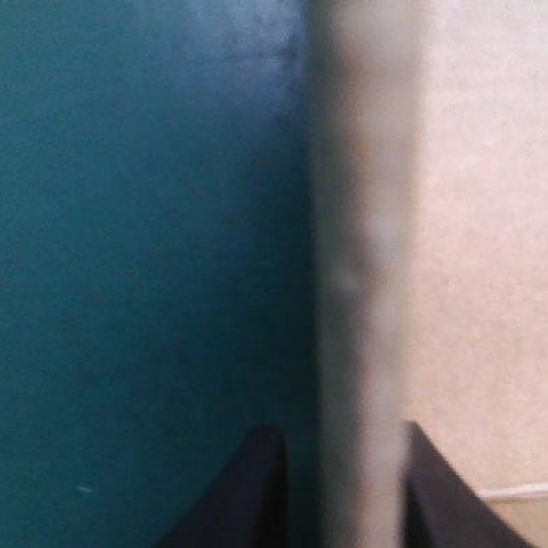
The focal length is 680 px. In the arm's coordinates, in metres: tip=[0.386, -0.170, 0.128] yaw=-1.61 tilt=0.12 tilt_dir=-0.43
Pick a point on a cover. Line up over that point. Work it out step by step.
Cover: at (89, 274)
Spot straight below the gripper: (325, 378)
Offset right in the image: about -0.055 m
Offset up in the image: about 0.027 m
Image right, in the arm's axes = (cos(yaw), sin(yaw)) = (cos(-1.61), sin(-1.61)) = (-0.039, -0.999)
Image up, in the arm's axes = (-sin(yaw), cos(yaw)) = (0.999, -0.039)
Move = offset right * image right + offset up * image up = -0.055 * (-0.039, -0.999) + 0.027 * (0.999, -0.039) = (0.029, 0.054) m
Goal = tip + move = (0.386, -0.170) + (0.029, 0.054) = (0.415, -0.116) m
Distance to move = sqrt(0.029^2 + 0.054^2) = 0.061 m
Already lined up (within 0.02 m)? 0.061 >= 0.02, so no
